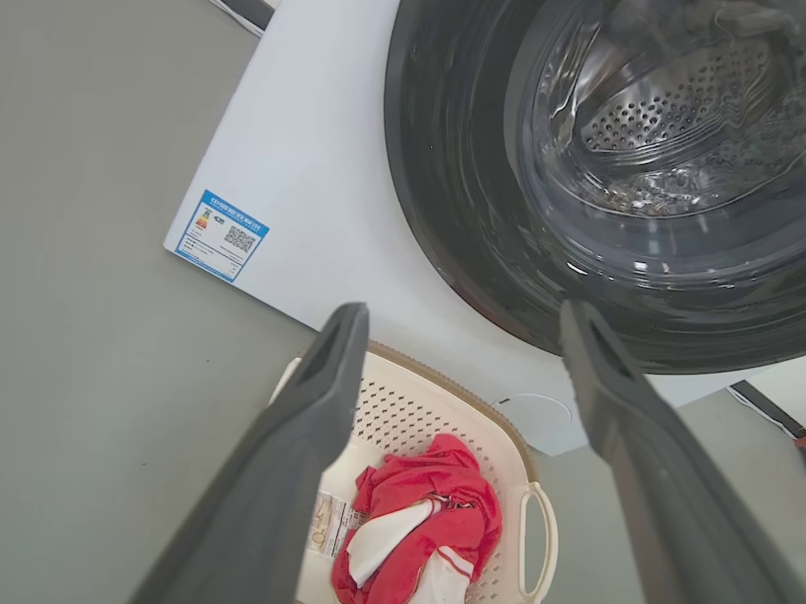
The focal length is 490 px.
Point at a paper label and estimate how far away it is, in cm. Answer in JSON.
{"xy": [224, 232], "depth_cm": 56.5}
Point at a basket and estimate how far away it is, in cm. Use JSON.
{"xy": [414, 405], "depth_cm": 56.6}
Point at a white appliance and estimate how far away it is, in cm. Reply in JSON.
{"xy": [291, 225], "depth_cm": 54.5}
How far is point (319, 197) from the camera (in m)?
0.51
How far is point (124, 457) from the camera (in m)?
0.46
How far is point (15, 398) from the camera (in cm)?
42.3
